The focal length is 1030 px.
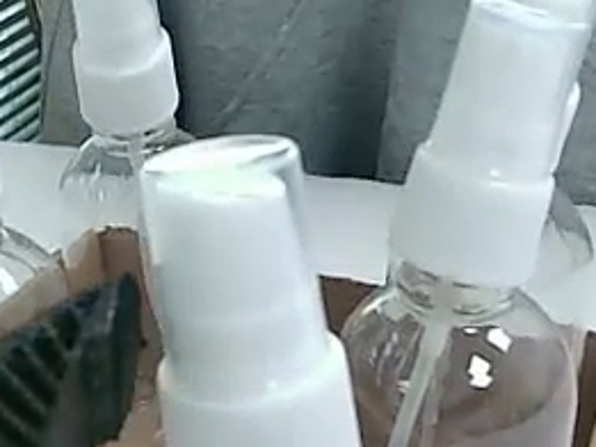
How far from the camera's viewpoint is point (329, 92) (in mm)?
454

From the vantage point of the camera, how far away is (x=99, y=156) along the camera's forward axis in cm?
24.6

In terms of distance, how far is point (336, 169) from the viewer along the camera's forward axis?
479 mm

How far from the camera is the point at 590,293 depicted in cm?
38.7

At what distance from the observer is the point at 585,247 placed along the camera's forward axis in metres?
0.42
